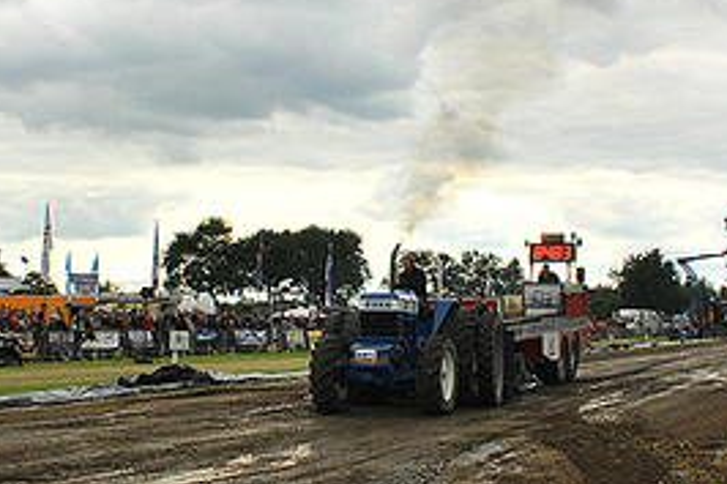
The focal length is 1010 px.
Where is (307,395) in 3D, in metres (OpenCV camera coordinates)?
(-0.99, 2.70, 17.70)

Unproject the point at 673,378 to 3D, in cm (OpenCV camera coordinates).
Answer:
(690, 307, 2283)

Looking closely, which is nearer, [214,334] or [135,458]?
[135,458]

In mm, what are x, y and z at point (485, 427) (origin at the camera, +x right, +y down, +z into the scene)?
(1585, 2452, 13336)

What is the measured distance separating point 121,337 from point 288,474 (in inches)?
952

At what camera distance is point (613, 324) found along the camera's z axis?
224 ft

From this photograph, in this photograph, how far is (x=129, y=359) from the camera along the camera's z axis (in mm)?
31271

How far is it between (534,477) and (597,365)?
20.3 meters

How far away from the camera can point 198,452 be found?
35.2ft

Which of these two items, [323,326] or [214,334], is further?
[214,334]

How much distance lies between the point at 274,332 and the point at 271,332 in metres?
0.14

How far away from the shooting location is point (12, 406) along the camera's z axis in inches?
623

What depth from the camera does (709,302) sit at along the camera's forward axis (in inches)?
2856

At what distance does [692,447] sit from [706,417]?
3.46 meters

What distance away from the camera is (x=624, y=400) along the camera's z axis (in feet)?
57.4

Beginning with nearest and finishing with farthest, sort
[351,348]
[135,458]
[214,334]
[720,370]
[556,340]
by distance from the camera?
[135,458] → [351,348] → [556,340] → [720,370] → [214,334]

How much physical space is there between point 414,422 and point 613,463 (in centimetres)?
378

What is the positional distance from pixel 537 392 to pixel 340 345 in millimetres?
5928

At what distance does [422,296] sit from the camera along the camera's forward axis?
51.8 feet

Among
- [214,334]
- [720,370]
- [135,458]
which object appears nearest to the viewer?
[135,458]

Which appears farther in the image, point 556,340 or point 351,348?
point 556,340

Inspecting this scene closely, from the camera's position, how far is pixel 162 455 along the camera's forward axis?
10494 millimetres

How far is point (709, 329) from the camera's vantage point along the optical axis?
67.8 metres
